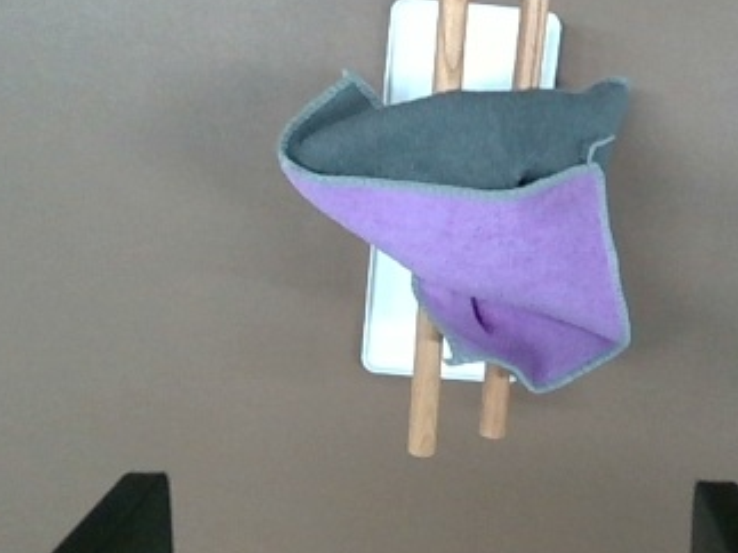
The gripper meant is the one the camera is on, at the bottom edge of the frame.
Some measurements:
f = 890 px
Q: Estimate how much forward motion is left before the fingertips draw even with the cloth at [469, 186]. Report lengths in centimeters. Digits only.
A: 25.6
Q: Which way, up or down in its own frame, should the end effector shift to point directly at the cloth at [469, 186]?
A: up
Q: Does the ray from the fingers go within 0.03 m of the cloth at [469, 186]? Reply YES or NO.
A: NO
